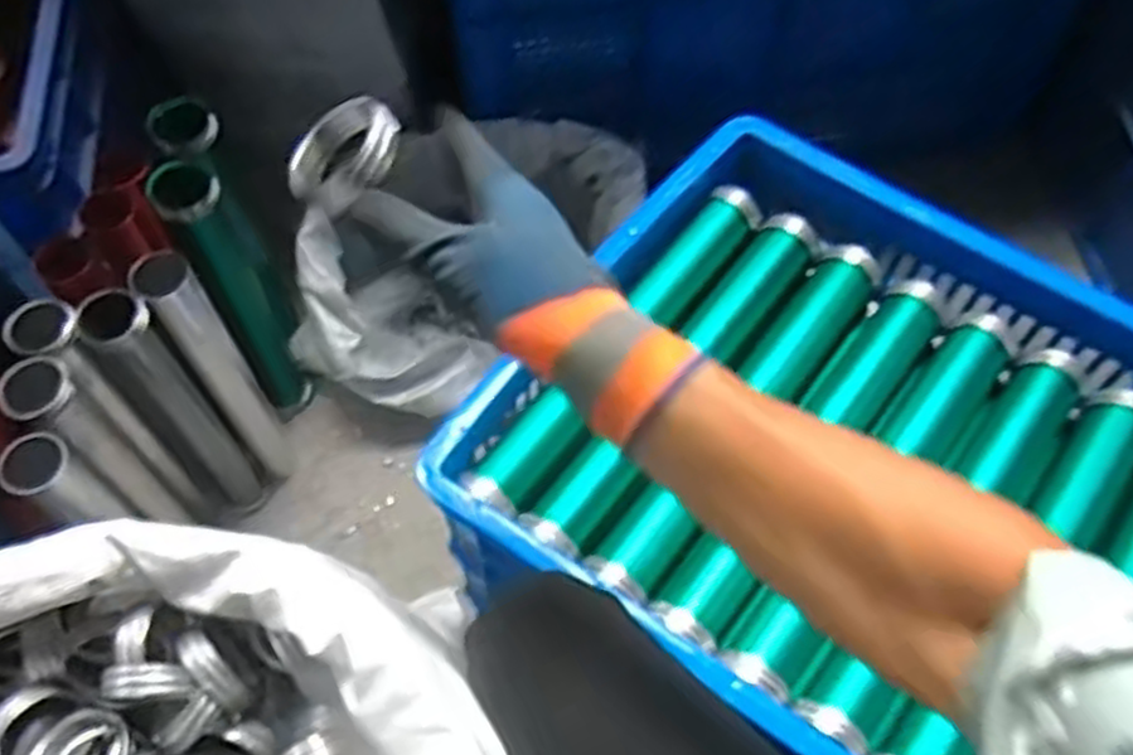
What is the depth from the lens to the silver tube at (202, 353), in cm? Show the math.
Opposite edges: (145, 256), (293, 471)
Physical size across the view ≈ 27.0 cm
Apparent size = √((293 - 145)² + (471 - 256)²) = 261 px
Focal length ≈ 900 px
Depth = focal length × physical size / apparent size = 900 × 27.0 / 261 = 93.1 cm
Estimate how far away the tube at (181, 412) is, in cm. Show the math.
Opposite edges: (95, 296), (237, 508)
Physical size across the view ≈ 26.6 cm
Apparent size = √((237 - 95)² + (508 - 296)²) = 255 px
Depth = focal length × physical size / apparent size = 900 × 26.6 / 255 = 93.9 cm
